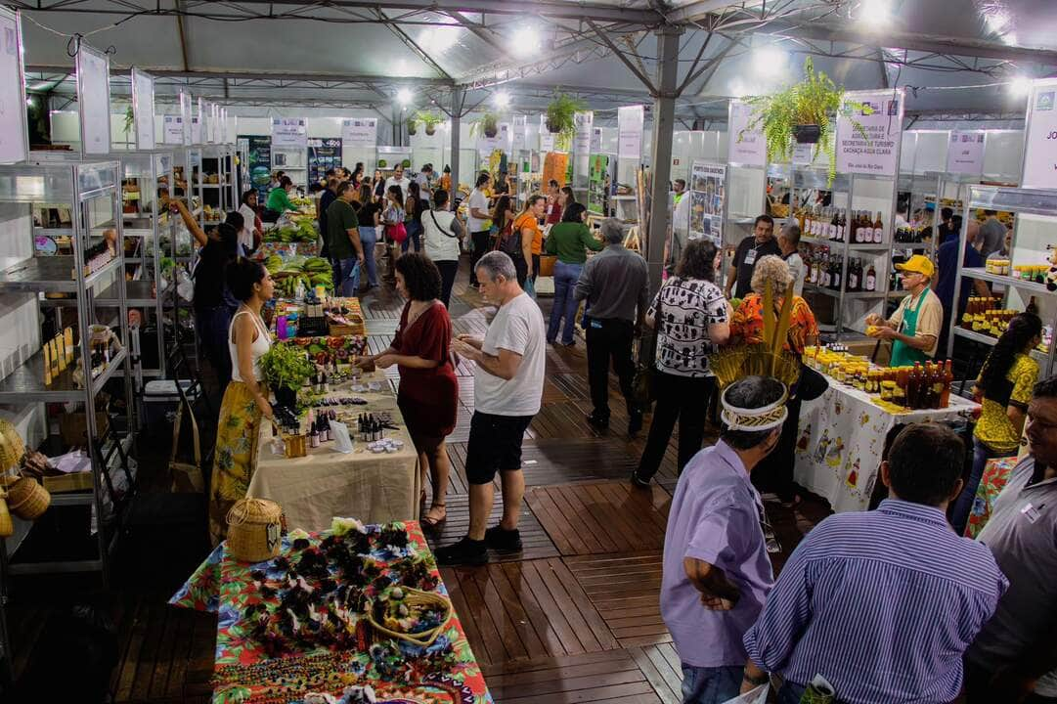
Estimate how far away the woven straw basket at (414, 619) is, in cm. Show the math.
Endpoints: (365, 611), (452, 611)
Actual size ≈ 25.7 cm
Size in the image = 452 − 365 = 87 px
Focal length ≈ 910 px
Depth = focal length × actual size ÷ size in the image = 910 × 25.7 ÷ 87 = 268.8 cm
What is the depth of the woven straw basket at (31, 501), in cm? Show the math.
Endpoints: (6, 498), (51, 498)
Actual size ≈ 17.5 cm
Size in the image = 51 − 6 = 45 px
Depth = focal length × actual size ÷ size in the image = 910 × 17.5 ÷ 45 = 353.9 cm
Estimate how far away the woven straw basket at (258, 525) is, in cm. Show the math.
Endpoints: (253, 497), (253, 562)
Actual size ≈ 21.7 cm
Size in the image = 562 − 497 = 65 px
Depth = focal length × actual size ÷ size in the image = 910 × 21.7 ÷ 65 = 303.8 cm
